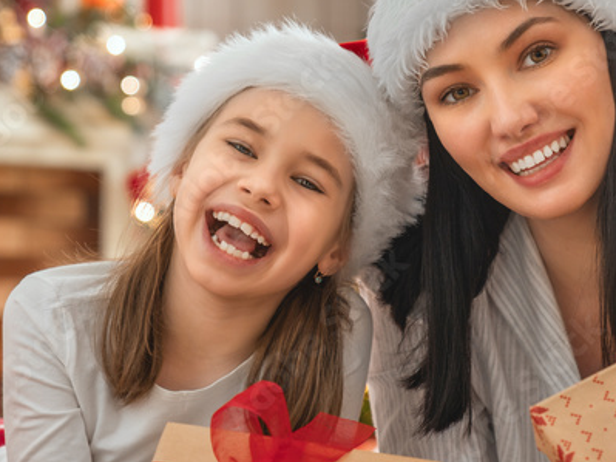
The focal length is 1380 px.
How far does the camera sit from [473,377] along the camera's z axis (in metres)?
1.63

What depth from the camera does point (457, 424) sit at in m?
1.61

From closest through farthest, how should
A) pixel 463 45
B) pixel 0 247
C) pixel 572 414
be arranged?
pixel 572 414
pixel 463 45
pixel 0 247

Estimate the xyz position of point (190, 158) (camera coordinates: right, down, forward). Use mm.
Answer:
(-138, -86, 1642)

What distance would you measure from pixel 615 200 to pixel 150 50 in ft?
8.93

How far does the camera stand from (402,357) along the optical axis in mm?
1646

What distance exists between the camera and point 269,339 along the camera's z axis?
1598mm

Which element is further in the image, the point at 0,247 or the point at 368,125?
the point at 0,247

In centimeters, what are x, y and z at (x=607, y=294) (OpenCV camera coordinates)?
(33, 7, 152)

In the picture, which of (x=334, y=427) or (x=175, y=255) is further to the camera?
(x=175, y=255)

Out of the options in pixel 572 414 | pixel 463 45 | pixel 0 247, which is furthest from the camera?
pixel 0 247

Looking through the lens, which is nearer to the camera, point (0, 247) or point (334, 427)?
point (334, 427)

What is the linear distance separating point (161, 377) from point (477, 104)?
47 cm

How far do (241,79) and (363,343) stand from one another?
337 millimetres

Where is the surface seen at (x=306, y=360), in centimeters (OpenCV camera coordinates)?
(0, 14, 156)

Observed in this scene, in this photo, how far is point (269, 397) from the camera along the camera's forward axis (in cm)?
133

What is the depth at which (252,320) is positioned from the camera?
62.5 inches

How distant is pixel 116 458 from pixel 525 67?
2.01 ft

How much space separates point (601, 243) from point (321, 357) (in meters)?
0.34

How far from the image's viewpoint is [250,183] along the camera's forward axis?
149 cm

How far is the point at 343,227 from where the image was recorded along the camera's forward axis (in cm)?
157

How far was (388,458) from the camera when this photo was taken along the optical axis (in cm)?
128

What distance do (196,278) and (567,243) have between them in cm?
43
